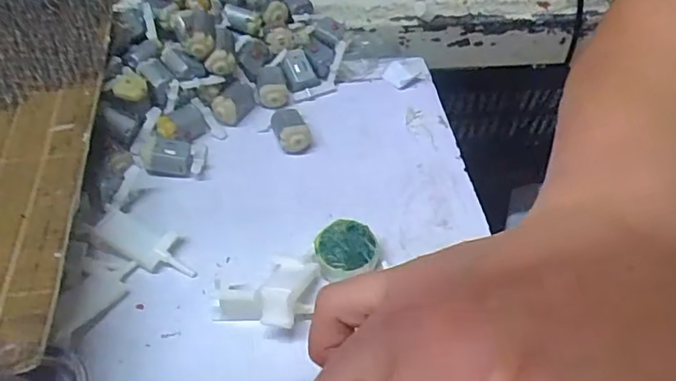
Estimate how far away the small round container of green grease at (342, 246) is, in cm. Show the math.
Opposite edges: (316, 257), (376, 238)
Physical size ≈ 3.3 cm
Apparent size = √((376 − 316)² + (257 − 238)²) = 63 px
Focal length ≈ 580 px
Distance = focal length × physical size / apparent size = 580 × 3.3 / 63 = 30.4 cm
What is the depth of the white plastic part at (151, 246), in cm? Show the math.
Opposite edges: (93, 231), (196, 273)
Physical size ≈ 5.8 cm
Apparent size = √((196 − 93)² + (273 − 231)²) = 111 px
Distance = focal length × physical size / apparent size = 580 × 5.8 / 111 = 30.3 cm
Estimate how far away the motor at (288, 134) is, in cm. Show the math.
Opposite edges: (279, 109), (303, 152)
Physical size ≈ 3.1 cm
Apparent size = √((303 − 279)² + (152 − 109)²) = 49 px
Distance = focal length × physical size / apparent size = 580 × 3.1 / 49 = 36.7 cm
